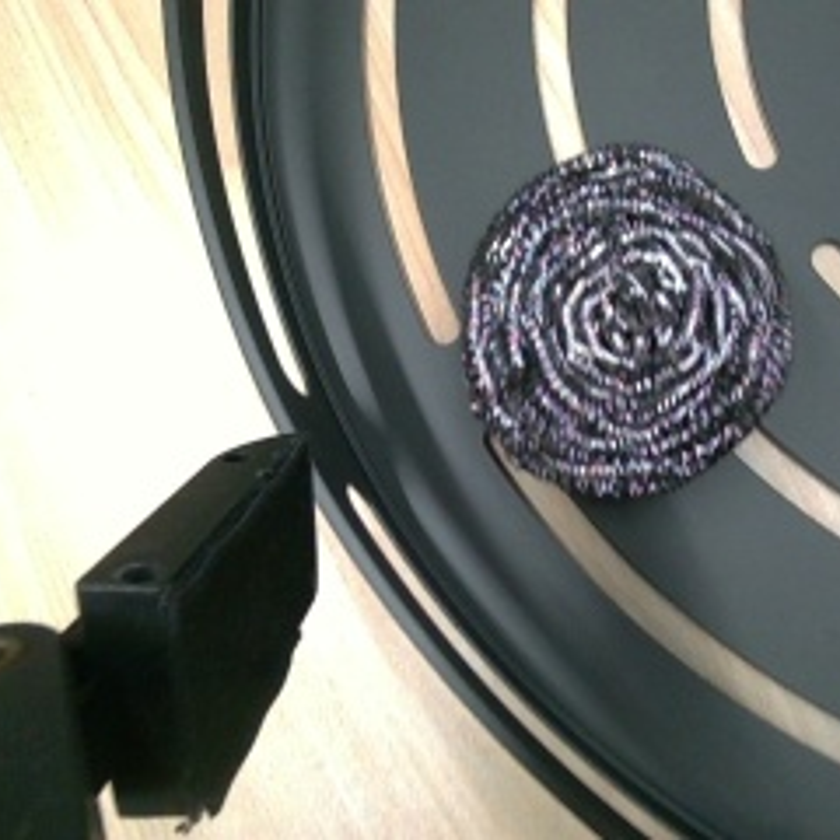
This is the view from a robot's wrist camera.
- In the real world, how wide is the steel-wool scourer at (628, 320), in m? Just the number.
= 0.059
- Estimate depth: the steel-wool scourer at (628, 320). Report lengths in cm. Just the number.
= 13.1
